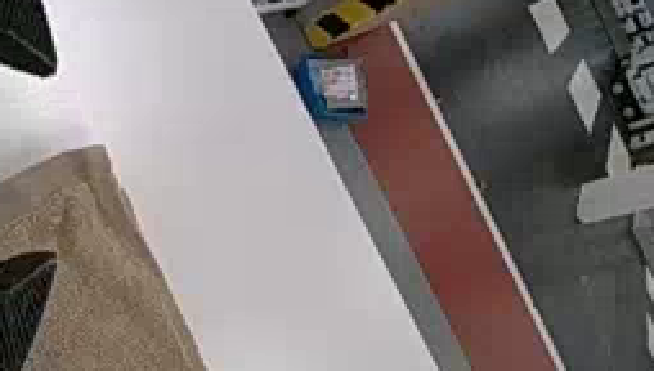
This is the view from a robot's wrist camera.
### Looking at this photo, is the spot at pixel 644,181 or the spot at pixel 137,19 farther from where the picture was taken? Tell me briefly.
The spot at pixel 644,181.

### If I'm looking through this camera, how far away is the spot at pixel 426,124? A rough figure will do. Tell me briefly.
Maybe 9 feet.

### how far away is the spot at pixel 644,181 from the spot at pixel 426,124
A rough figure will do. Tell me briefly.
Best guess: 8 feet.

